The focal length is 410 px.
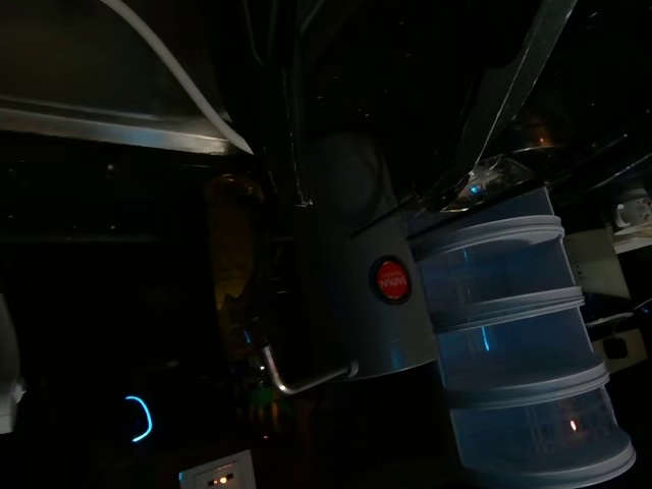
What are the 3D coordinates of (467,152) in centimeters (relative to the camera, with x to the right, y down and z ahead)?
(3.0, -2.1, 8.6)

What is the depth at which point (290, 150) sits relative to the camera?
0.081 meters

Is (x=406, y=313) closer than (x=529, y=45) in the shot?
No

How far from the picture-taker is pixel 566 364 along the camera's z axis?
511mm

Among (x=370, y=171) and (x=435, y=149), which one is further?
(x=370, y=171)

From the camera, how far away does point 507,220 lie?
53.3cm

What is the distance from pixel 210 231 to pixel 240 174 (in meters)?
0.082

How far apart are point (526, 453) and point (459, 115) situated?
21.64 inches

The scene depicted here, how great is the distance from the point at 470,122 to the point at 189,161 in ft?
1.386

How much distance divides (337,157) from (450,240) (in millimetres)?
224

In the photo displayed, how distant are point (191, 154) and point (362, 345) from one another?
0.902ft

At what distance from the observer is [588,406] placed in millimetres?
500

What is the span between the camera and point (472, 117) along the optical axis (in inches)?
2.98

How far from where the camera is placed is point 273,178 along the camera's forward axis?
0.293ft

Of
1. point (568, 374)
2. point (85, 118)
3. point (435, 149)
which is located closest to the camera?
point (435, 149)

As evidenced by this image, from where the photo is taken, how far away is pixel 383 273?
391mm

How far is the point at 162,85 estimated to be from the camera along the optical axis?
1.308 feet

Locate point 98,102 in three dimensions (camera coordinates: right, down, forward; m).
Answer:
(-0.216, -0.141, 0.382)

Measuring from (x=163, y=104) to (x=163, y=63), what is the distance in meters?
0.038

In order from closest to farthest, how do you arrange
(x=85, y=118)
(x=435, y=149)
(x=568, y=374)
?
(x=435, y=149), (x=85, y=118), (x=568, y=374)

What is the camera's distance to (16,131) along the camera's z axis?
0.362 metres

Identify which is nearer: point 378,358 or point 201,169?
point 378,358

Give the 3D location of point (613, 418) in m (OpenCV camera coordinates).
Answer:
(0.368, 0.214, 0.509)
